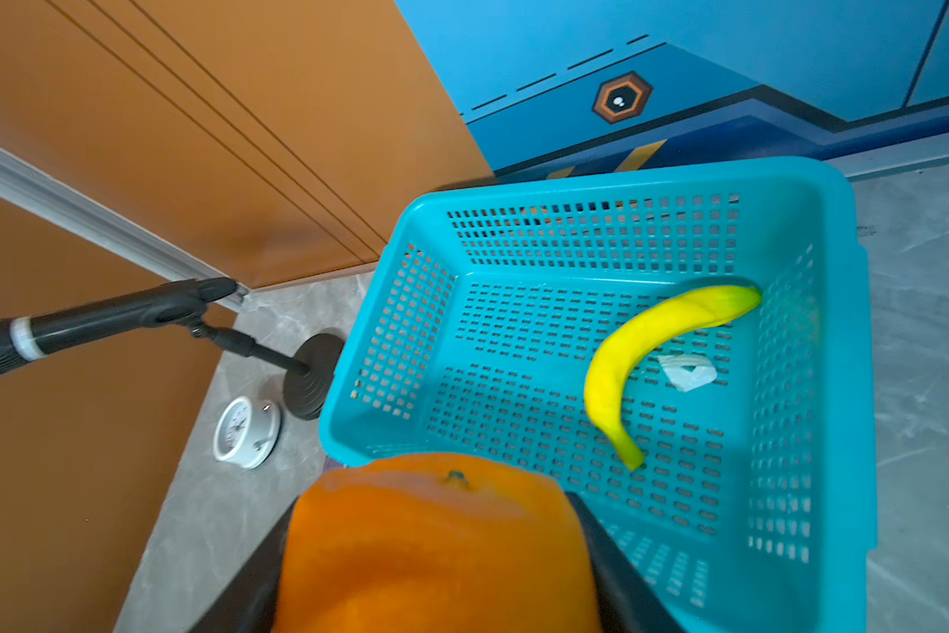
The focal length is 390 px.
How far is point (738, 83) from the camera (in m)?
0.305
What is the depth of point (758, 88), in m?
0.307
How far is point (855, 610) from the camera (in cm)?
15.6
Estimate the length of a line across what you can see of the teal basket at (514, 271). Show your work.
Actual span ≈ 35.8 cm
Edges: (324, 409), (872, 401)
Span in the image = sqrt((872 - 324)^2 + (409 - 401)^2) = 548 px
